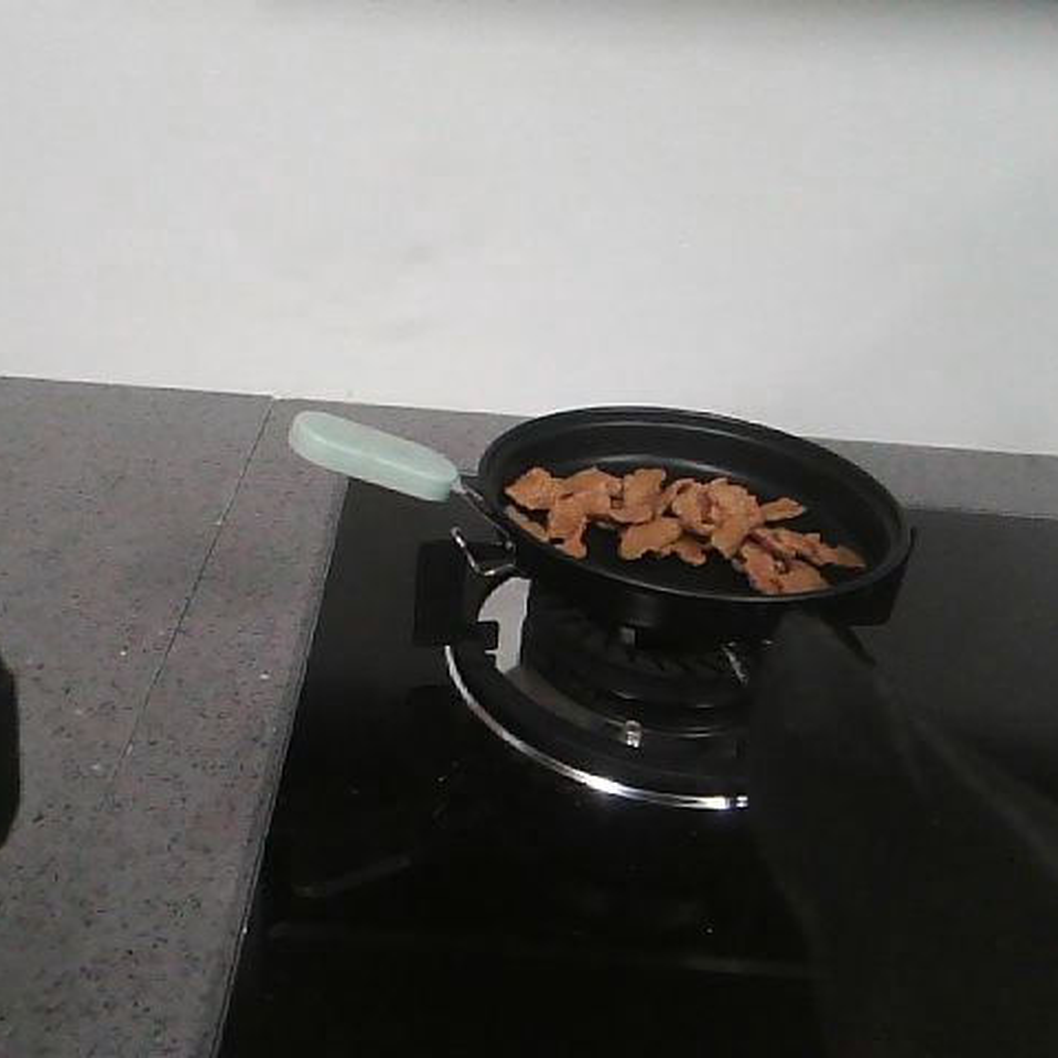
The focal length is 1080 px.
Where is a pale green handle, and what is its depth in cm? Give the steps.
Position in the image: (333, 441)
Edges: (292, 429), (457, 484)
Size in pixels = sqrt((457 - 292)^2 + (484 - 429)^2) = 174 px
True size ≈ 6.4 cm
Depth = focal length * true size / size in pixels = 1080 * 6.4 / 174 = 39.7 cm
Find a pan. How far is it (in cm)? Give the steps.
Position in the image: (691, 605)
Edges: (288, 440), (903, 571)
Size in pixels = sqrt((903 - 288)^2 + (571 - 440)^2) = 629 px
True size ≈ 22.8 cm
Depth = focal length * true size / size in pixels = 1080 * 22.8 / 629 = 39.1 cm
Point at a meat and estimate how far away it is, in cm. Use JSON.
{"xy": [691, 519], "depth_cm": 43.7}
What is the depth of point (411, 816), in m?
0.384
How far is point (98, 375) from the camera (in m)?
0.714
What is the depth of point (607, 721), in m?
0.418
